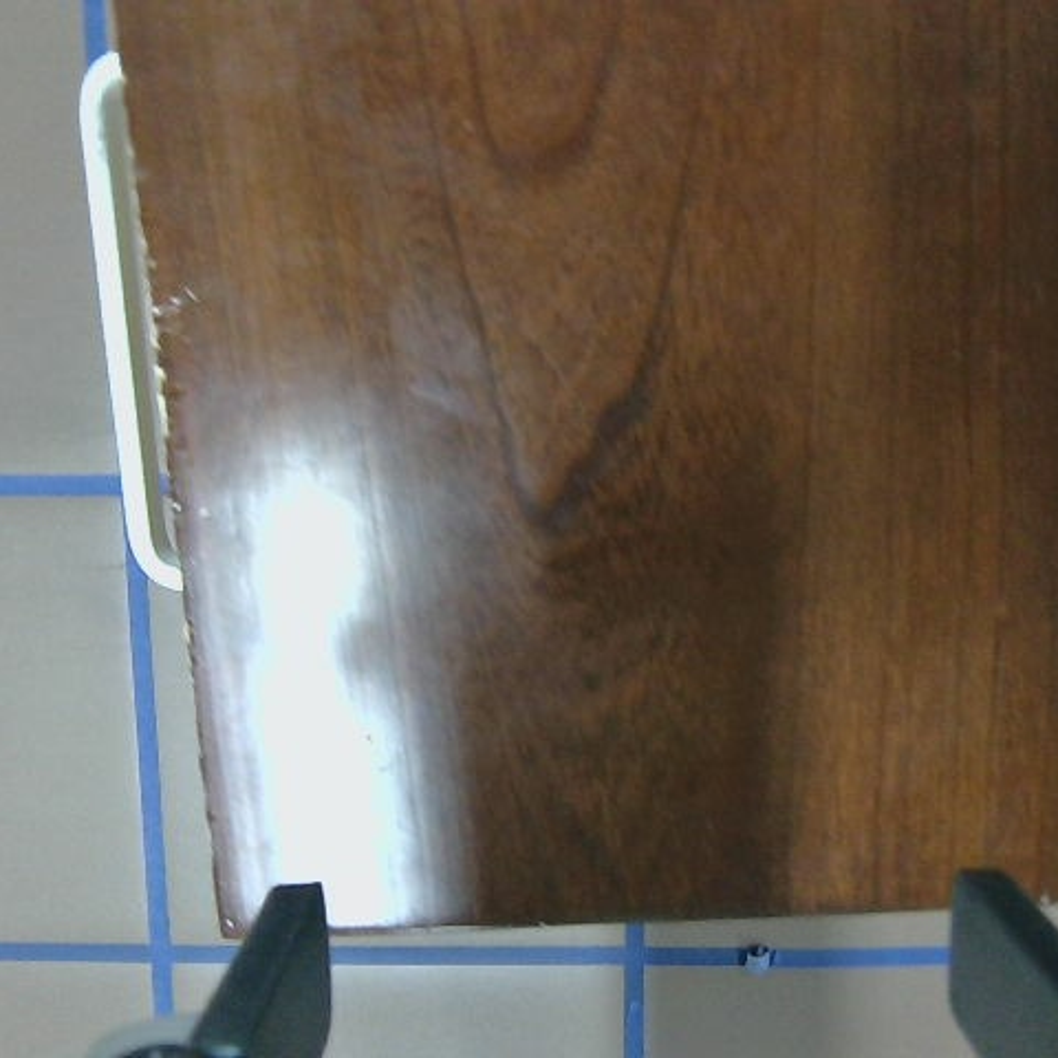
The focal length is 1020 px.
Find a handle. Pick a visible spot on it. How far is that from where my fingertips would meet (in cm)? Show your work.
Where the fingertips would meet: at (631, 899), depth ~ 16.0 cm
Handle: at (122, 287), depth ~ 34.8 cm
Ahead = object depth - fingertip depth = 34.8 - 16.0 = 18.8 cm
Right of the fingertips ~ -15.9 cm
Down from the fingertips ~ -14.1 cm
Total distance = sqrt(ahead**2 + right**2 + down**2) = sqrt(18.8**2 + (-15.9)**2 + (-14.1)**2) = 28.4 cm
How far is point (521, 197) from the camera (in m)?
0.261
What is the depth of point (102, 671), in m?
0.500
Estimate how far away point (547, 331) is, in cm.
26.5
